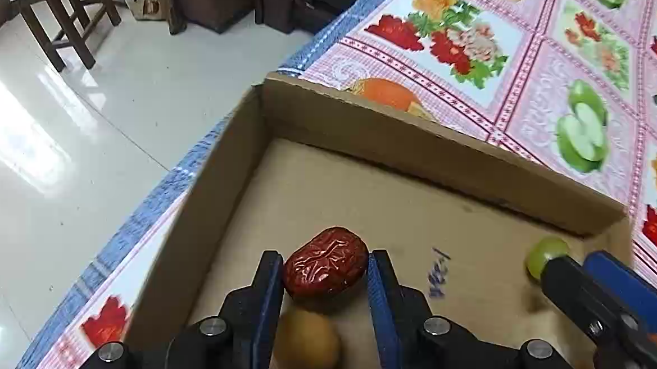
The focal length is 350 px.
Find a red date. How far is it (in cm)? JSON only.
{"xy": [325, 270], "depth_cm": 11.2}
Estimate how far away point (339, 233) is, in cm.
12.2
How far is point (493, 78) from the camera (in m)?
0.209
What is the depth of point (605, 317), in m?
0.079
